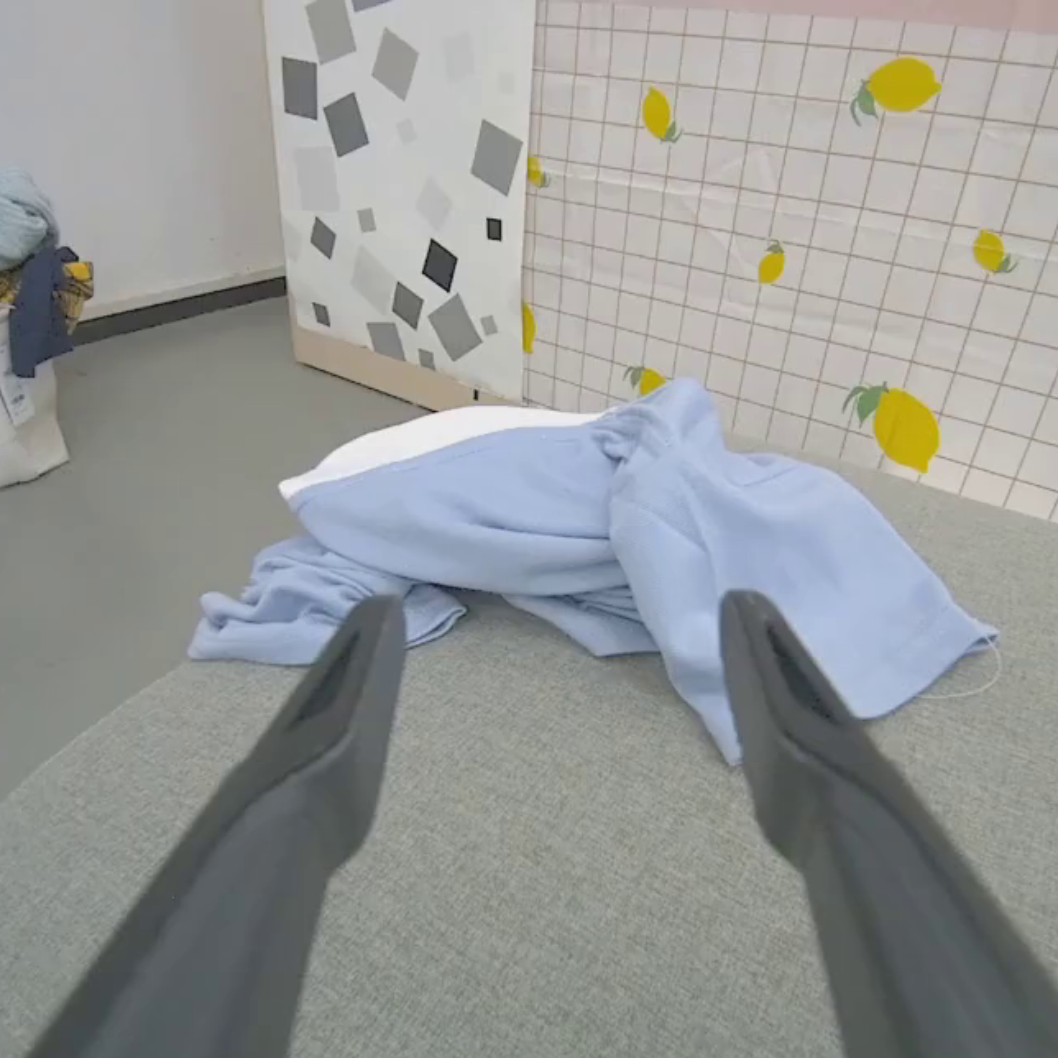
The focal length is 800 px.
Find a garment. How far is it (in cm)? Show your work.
Pixel: (603, 519)
Edges: (293, 490), (982, 623)
Span in pixels = √((982 − 293)² + (623 − 490)²) = 702 px
True span ≈ 30.6 cm
Depth = focal length × true span ÷ span in pixels = 800 × 30.6 ÷ 702 = 34.9 cm
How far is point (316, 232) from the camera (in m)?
1.382
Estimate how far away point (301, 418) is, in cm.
140.6
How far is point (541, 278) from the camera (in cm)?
116.8
